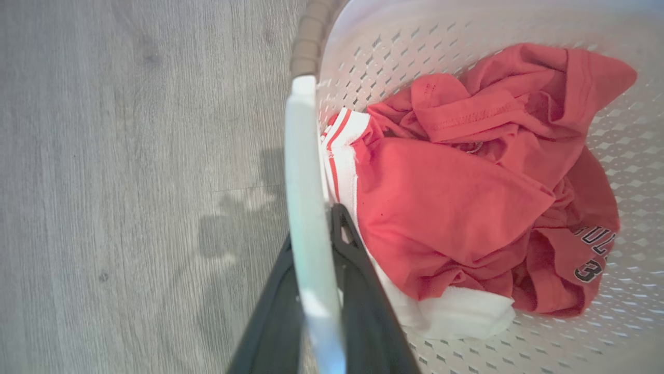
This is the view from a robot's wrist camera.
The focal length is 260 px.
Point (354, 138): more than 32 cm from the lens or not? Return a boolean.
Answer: false
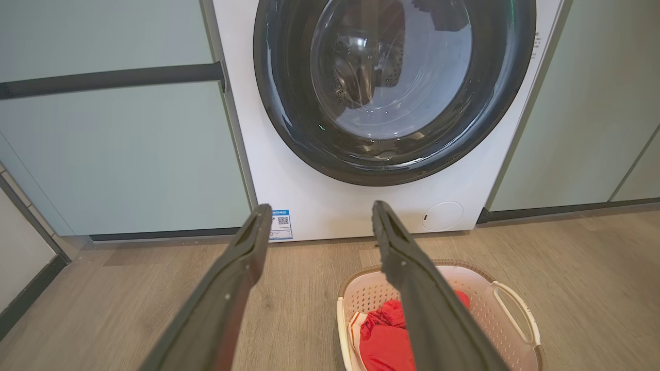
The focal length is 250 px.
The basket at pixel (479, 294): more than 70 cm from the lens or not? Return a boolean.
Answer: false
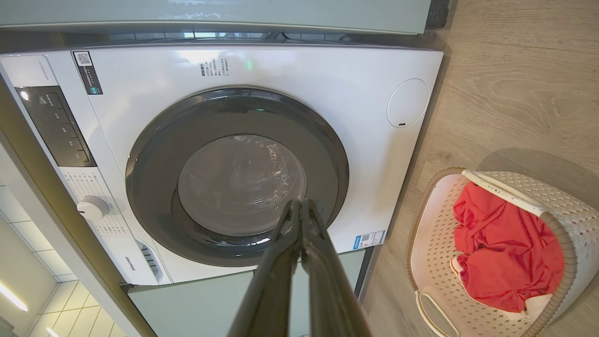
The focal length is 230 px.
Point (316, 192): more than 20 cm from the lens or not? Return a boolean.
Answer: true
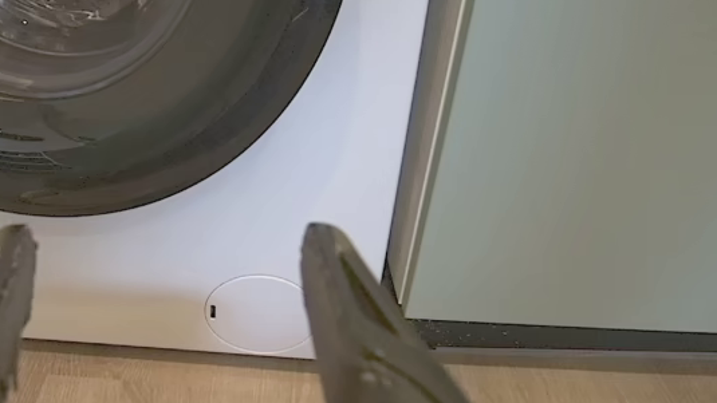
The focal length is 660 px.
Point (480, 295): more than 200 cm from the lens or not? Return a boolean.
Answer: false
